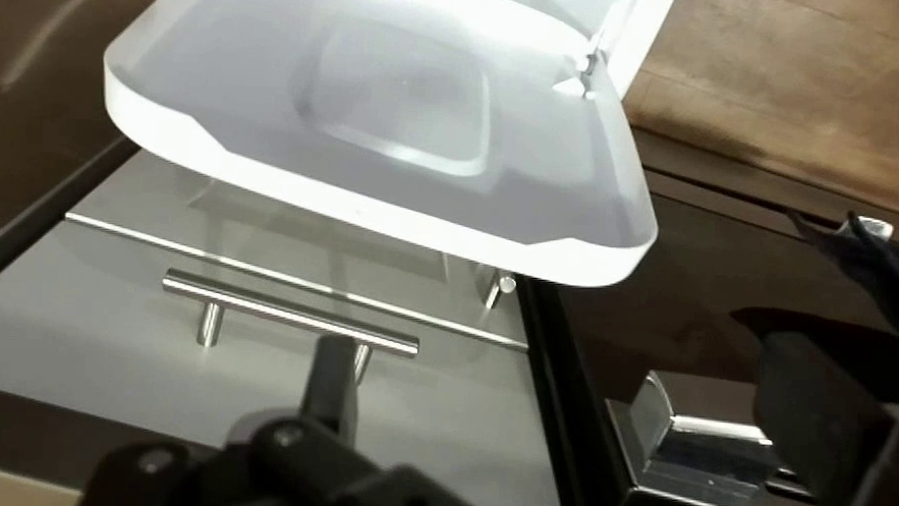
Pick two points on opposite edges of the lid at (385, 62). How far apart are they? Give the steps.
True size ≈ 29.1 cm
Endpoints: (134, 22), (621, 101)
Size in pixels = √((621 − 134)² + (101 − 22)²) = 493 px
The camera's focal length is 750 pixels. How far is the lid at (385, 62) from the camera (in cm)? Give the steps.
Distance = focal length × true size ÷ size in pixels = 750 × 29.1 ÷ 493 = 44.3 cm
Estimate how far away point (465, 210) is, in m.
0.336
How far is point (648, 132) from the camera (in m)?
1.118
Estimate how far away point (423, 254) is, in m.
0.550
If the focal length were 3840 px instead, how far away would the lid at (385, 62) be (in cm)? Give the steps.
Distance = focal length × true size ÷ size in pixels = 3840 × 29.1 ÷ 493 = 226.7 cm
